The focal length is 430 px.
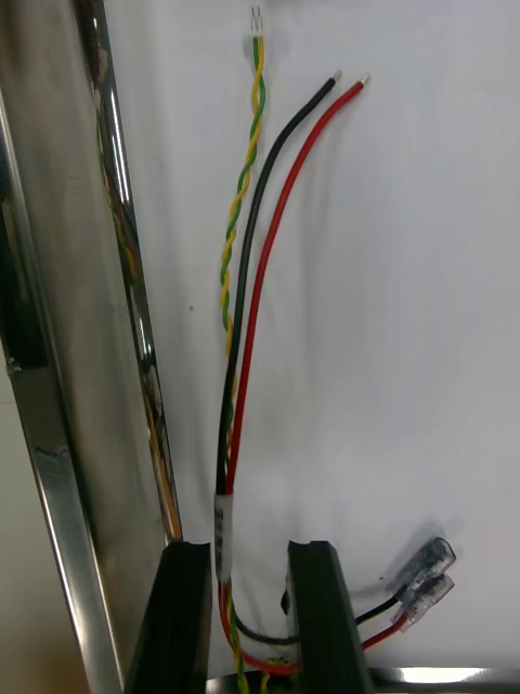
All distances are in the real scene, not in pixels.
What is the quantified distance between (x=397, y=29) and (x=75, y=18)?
0.235 ft

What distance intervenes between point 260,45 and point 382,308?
6.9cm

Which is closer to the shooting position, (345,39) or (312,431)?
(345,39)

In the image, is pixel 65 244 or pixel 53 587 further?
pixel 53 587

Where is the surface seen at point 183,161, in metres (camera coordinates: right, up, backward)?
(-0.017, 0.046, -0.105)

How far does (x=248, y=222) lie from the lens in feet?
0.355

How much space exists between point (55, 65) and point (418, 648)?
0.192m

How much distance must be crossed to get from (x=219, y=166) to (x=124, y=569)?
0.347ft

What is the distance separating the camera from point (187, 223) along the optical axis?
0.109 meters

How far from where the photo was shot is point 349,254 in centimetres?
10.8

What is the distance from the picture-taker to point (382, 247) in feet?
0.351

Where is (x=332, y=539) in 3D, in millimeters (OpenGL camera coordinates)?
(25, -59, -131)

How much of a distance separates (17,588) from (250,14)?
0.189 m

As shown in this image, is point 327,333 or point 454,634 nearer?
point 327,333

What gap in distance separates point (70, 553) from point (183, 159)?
10.0cm

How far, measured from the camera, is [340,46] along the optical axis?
0.315 ft

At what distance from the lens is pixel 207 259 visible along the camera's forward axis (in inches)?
4.38

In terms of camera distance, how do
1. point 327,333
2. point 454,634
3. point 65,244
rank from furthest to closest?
point 454,634 → point 327,333 → point 65,244

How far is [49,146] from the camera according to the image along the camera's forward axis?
0.087 metres

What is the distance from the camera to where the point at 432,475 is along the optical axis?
122 mm

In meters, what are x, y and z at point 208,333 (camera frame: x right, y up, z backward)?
(-0.011, 0.004, -0.116)

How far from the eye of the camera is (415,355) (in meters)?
0.114

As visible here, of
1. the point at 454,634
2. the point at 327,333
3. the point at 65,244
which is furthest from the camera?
the point at 454,634
